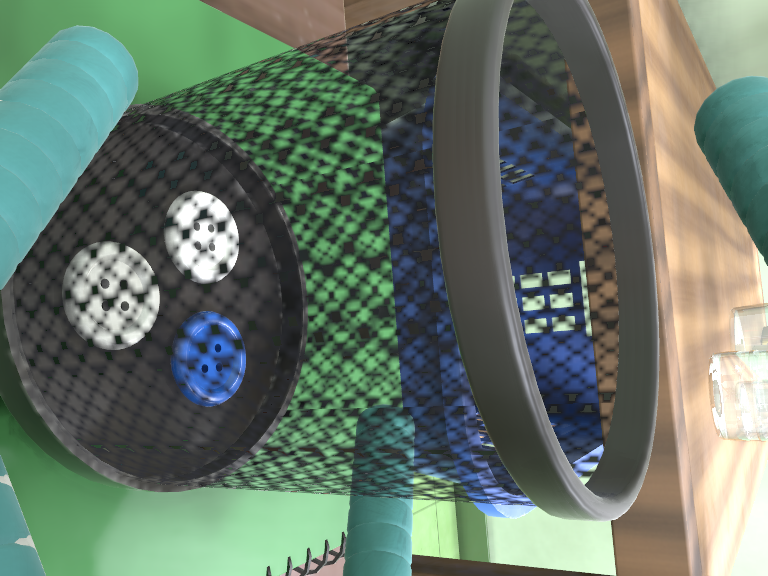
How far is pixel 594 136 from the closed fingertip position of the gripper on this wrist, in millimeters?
42

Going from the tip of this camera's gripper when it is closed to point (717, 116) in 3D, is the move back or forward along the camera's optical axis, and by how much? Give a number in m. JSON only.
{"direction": "back", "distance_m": 0.027}

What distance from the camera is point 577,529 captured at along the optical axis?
1.982 m

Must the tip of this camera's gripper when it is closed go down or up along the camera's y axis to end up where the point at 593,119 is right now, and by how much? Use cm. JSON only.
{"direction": "up", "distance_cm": 2.2}

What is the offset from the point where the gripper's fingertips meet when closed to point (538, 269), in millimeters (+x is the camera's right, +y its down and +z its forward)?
(227, -17, 913)

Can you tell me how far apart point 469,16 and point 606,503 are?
64 mm

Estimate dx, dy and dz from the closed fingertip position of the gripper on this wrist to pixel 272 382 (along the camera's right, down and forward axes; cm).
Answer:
(-3.2, 3.5, 5.0)

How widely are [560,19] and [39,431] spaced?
11.4cm

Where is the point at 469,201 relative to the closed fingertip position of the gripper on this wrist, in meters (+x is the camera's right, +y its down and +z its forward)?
(0.005, 0.002, -0.058)

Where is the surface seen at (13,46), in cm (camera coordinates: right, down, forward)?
(-7.1, -4.6, 13.4)

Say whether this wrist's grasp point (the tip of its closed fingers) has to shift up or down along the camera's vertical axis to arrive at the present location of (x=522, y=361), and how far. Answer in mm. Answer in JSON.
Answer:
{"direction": "down", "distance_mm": 18}

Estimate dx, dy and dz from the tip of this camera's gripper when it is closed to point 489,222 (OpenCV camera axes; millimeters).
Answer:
(7, 4, -59)

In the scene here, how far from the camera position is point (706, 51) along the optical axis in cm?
74.3

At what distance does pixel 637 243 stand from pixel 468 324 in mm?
78

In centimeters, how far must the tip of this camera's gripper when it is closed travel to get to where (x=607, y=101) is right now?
4.5

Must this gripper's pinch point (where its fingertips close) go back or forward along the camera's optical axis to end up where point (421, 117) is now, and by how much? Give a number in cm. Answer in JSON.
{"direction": "back", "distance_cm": 5.2}

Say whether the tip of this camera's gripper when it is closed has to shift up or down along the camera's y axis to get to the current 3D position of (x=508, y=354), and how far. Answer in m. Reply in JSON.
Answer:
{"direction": "down", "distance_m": 0.018}

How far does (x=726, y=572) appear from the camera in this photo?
465 millimetres

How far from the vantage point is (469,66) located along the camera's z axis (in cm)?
7.5

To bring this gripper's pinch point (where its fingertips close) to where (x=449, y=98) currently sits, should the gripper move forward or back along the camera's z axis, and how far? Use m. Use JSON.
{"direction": "back", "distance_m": 0.055}
